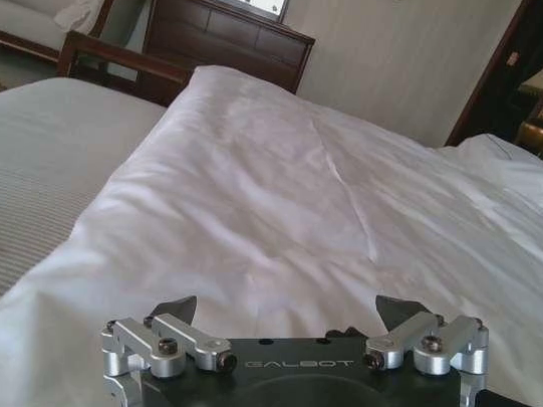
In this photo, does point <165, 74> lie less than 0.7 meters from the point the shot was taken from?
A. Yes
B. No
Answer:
B
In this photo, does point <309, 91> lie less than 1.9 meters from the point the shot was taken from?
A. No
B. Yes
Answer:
A
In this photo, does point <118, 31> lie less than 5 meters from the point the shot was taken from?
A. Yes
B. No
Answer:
A
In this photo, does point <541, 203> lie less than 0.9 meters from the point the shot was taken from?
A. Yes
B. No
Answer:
B
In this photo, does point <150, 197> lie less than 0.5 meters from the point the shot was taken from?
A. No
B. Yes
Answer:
B
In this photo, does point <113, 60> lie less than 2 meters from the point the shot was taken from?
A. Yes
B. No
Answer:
A
